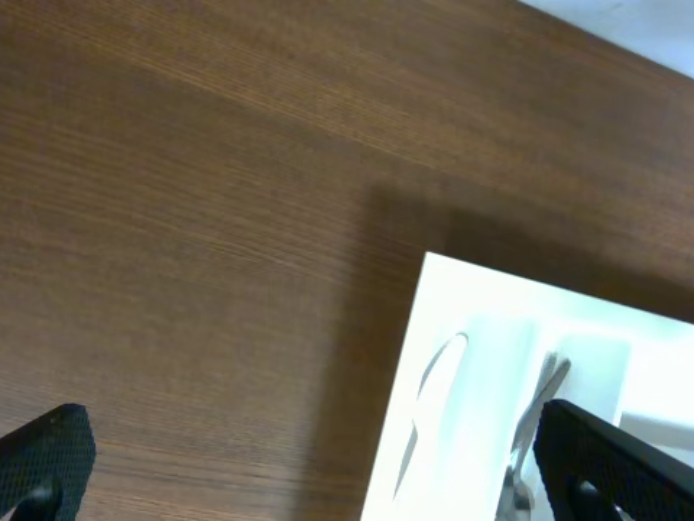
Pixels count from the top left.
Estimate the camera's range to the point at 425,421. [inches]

14.1

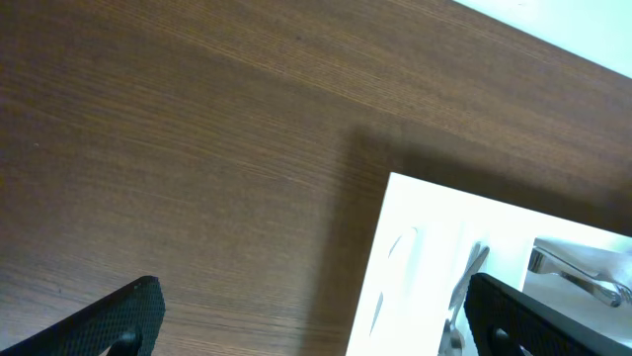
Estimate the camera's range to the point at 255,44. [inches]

12.8

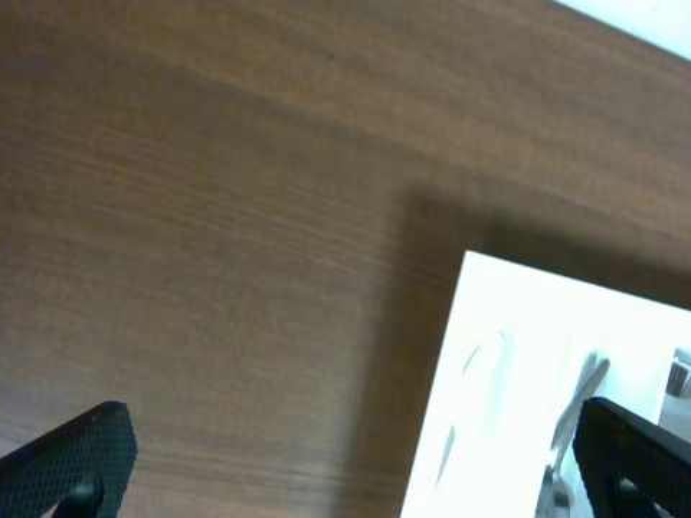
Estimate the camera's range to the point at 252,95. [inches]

12.8

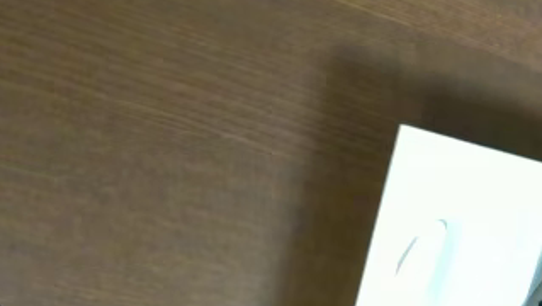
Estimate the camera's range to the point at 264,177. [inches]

13.4

